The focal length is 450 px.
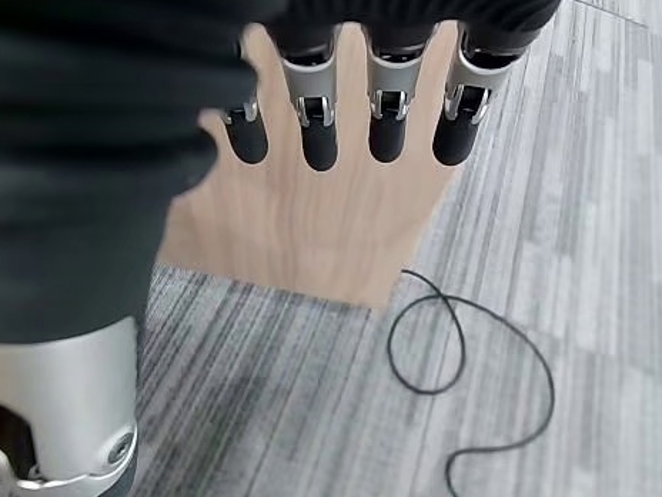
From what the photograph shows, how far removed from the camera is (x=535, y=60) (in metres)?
1.016

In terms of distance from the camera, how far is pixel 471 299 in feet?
2.246

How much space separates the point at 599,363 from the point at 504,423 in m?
0.185

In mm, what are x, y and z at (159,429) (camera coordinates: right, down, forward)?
(-204, 214, 512)

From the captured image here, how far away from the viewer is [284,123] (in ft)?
1.139

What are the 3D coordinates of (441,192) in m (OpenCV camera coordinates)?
(0.092, -0.047, 0.388)

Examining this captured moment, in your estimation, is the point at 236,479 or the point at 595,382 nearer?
the point at 236,479

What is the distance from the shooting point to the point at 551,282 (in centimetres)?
72.9

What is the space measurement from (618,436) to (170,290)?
2.066 feet

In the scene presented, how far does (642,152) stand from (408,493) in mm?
805

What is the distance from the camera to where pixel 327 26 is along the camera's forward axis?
100mm

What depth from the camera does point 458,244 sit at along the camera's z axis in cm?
73.1

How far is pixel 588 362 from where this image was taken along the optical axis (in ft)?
2.190

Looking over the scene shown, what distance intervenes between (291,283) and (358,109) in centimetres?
28.9

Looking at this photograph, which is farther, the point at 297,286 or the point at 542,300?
the point at 542,300

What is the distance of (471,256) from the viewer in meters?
0.726

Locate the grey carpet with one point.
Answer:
(605, 269)

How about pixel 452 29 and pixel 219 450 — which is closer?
pixel 452 29
